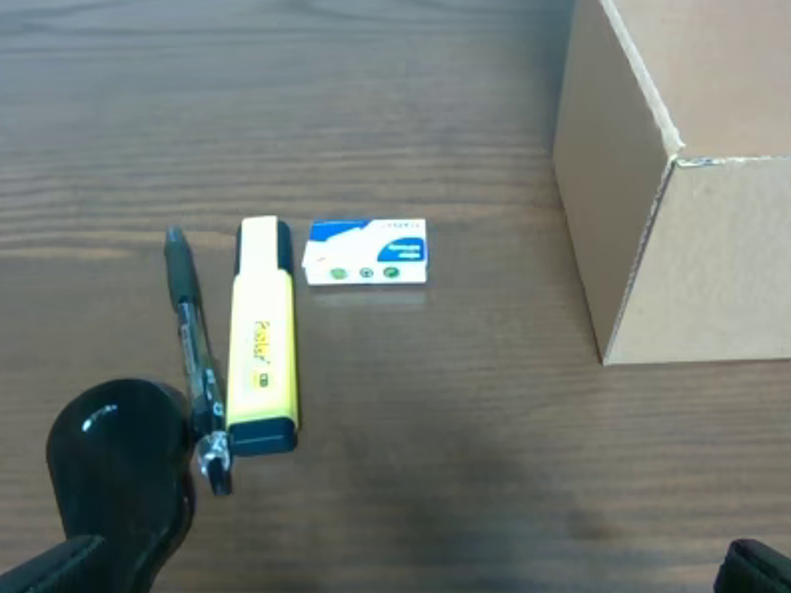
(1) The yellow highlighter near (x=260, y=344) less wide than 1 centimetre? Answer yes or no.
Solution: No.
